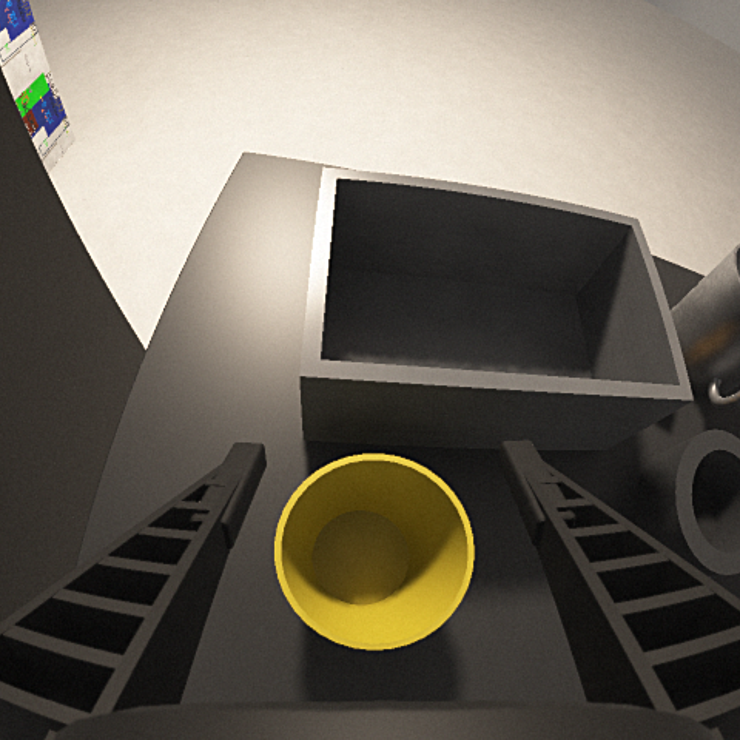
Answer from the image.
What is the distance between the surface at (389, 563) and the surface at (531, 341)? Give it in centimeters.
19

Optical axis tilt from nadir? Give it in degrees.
26

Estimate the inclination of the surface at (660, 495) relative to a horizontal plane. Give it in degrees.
90

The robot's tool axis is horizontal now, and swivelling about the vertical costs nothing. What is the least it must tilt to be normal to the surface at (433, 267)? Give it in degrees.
0

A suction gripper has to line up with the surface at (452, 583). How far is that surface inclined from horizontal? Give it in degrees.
79

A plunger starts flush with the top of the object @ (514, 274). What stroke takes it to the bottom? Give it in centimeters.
9

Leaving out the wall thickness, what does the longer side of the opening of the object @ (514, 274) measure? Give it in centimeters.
20

